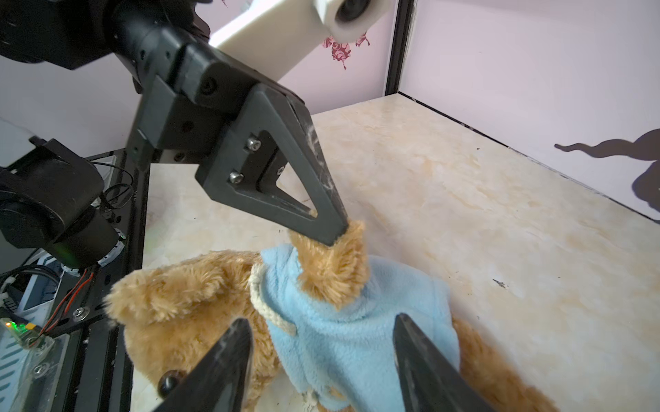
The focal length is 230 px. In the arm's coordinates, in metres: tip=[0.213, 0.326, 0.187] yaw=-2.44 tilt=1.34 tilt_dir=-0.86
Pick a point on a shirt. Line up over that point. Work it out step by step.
Shirt: at (356, 339)
Where the gripper would land: (319, 373)
Error right in the picture ≈ 0.020 m
Error up in the picture ≈ 0.009 m
Picture right, in the arm's axes = (cos(yaw), sin(yaw)) = (cos(-2.44), sin(-2.44)) = (-0.764, -0.645)
Picture up, in the arm's axes = (-sin(yaw), cos(yaw)) = (0.645, -0.764)
Move = error right * picture right + error up * picture up = 0.020 * (-0.764, -0.645) + 0.009 * (0.645, -0.764) = (-0.009, -0.020) m
New position = tip + move = (0.213, 0.326) + (-0.009, -0.020) = (0.204, 0.306) m
Distance to move = sqrt((-0.009)^2 + (-0.020)^2) = 0.022 m
Lined up before the move (within 0.02 m)? 0.022 >= 0.02, so no
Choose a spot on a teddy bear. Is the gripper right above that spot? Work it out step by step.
Teddy bear: at (186, 302)
Where the gripper would land: (319, 373)
Error right in the picture ≈ -0.087 m
Error up in the picture ≈ 0.035 m
Picture right, in the arm's axes = (cos(yaw), sin(yaw)) = (cos(-2.44), sin(-2.44)) = (-0.764, -0.645)
Picture up, in the arm's axes = (-sin(yaw), cos(yaw)) = (0.645, -0.764)
Move = error right * picture right + error up * picture up = -0.087 * (-0.764, -0.645) + 0.035 * (0.645, -0.764) = (0.089, 0.029) m
New position = tip + move = (0.213, 0.326) + (0.089, 0.029) = (0.302, 0.355) m
Distance to move = sqrt(0.089^2 + 0.029^2) = 0.094 m
Lined up (within 0.02 m)? 0.094 >= 0.02, so no
